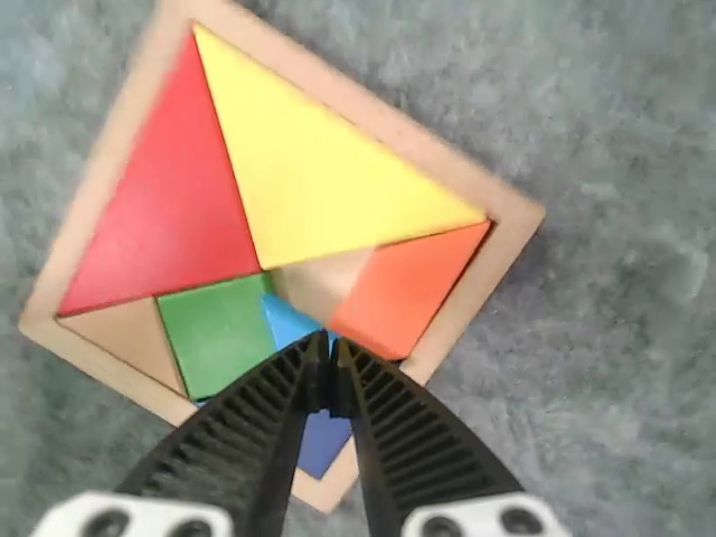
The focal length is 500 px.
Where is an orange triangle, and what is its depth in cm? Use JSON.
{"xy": [399, 293], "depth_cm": 15.3}
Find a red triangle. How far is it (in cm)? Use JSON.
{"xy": [169, 214], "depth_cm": 14.9}
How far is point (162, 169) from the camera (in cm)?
14.6
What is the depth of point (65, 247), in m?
0.155
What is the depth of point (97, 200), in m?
0.150
